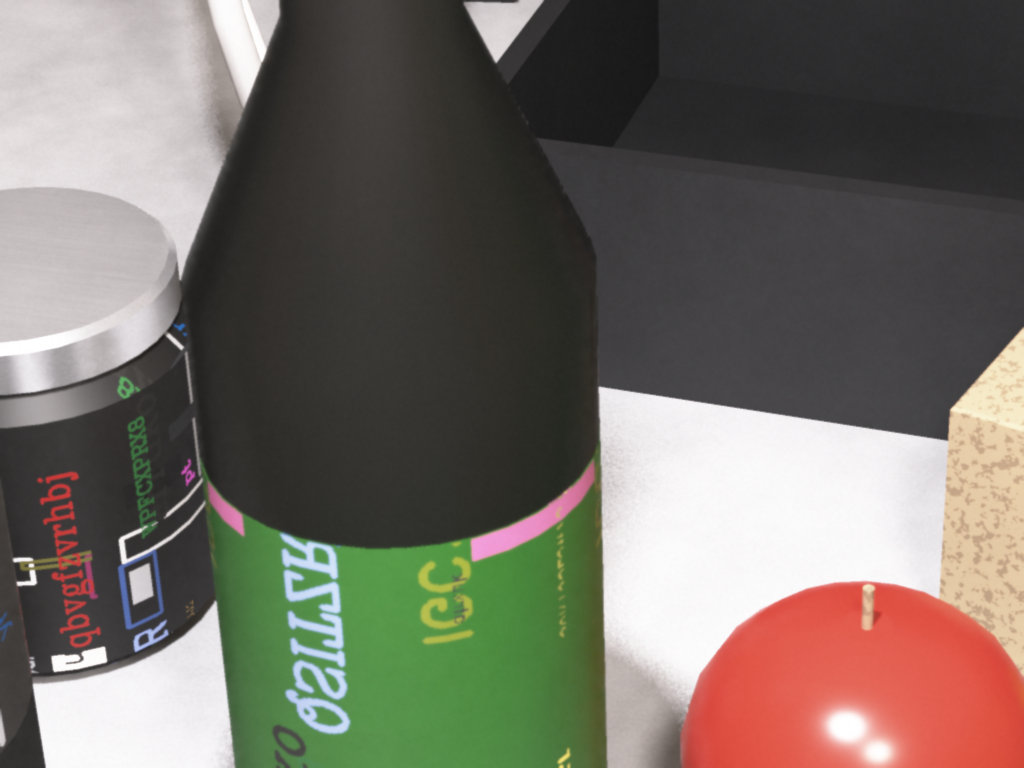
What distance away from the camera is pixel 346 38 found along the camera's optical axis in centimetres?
47.5

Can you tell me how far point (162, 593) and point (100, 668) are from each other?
2.6cm

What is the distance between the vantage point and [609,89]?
3.043 ft

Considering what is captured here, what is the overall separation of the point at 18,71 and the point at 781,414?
347 mm

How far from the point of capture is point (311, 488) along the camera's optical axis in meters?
0.501

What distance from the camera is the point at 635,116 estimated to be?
960mm

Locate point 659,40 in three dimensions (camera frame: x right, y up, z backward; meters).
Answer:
(0.051, 0.119, -0.978)

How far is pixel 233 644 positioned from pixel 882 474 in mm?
288

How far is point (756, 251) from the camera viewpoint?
782 mm

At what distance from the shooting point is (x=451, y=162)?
0.482 m

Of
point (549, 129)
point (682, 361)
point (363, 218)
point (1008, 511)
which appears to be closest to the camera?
point (363, 218)

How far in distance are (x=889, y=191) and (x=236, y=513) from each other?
298 millimetres

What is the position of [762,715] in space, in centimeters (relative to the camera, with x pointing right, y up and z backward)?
(5.3, -7.0, -59.7)

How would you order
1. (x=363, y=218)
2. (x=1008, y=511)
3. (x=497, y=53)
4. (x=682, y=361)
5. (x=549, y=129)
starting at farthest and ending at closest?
1. (x=497, y=53)
2. (x=549, y=129)
3. (x=682, y=361)
4. (x=1008, y=511)
5. (x=363, y=218)

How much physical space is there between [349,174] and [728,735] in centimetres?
18.0

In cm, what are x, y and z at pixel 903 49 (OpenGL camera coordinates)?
(13.1, 11.2, -94.9)

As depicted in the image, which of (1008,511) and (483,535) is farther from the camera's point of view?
(1008,511)

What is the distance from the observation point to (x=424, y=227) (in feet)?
1.581

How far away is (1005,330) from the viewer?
0.769 metres

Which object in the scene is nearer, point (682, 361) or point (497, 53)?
point (682, 361)

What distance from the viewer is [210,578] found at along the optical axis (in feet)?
2.404
